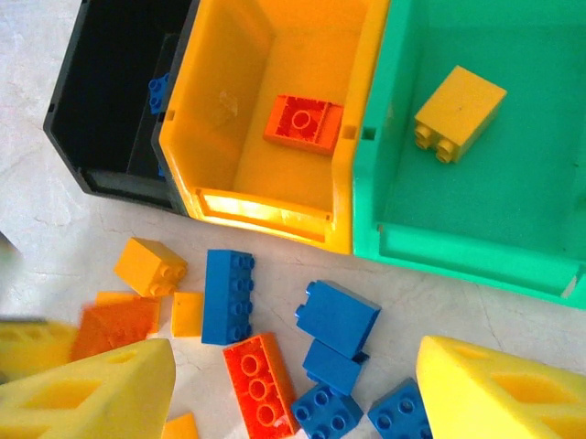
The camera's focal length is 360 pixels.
Operator: Which is closer to the camera if you compare the spot at 16,133 and the joined plastic bins seen at 265,212?
Robot: The joined plastic bins seen at 265,212.
Operator: What distance separates the spot at 145,347 from the camera, in millimetres?
Robot: 83 mm.
Operator: what depth is the spot at 414,200 at
In millimetres, please.
Robot: 231 mm.
Operator: how far away is the spot at 365,330 from the camera in this shot
In millimetres, please.
Robot: 207 mm.
